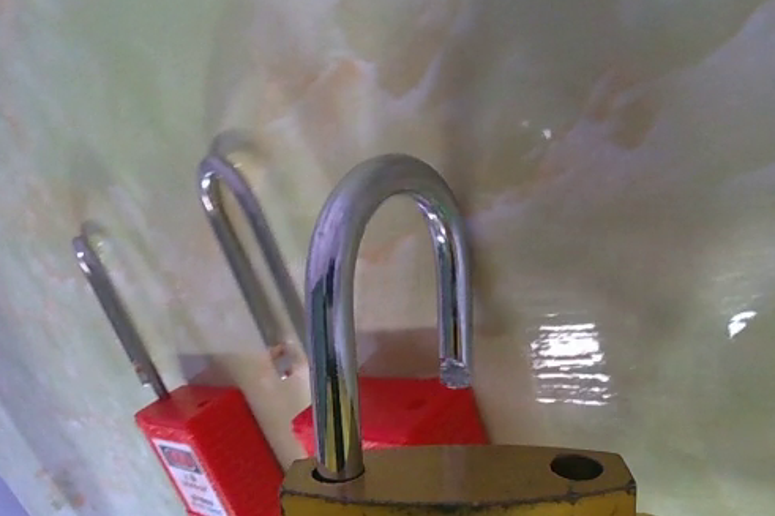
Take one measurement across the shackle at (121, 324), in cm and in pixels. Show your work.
Actual size ≈ 6.0 cm
Opposite edges: (80, 228), (148, 386)
Size in the image = √((148 − 80)² + (386 − 228)²) = 172 px
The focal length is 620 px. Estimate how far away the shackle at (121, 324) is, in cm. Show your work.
Distance = focal length × actual size / size in the image = 620 × 6.0 / 172 = 21.6 cm
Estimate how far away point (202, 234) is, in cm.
15.9
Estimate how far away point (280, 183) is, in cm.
13.1
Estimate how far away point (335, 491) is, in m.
0.078
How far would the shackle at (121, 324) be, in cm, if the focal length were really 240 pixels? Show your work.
Distance = focal length × actual size / size in the image = 240 × 6.0 / 172 = 8.4 cm
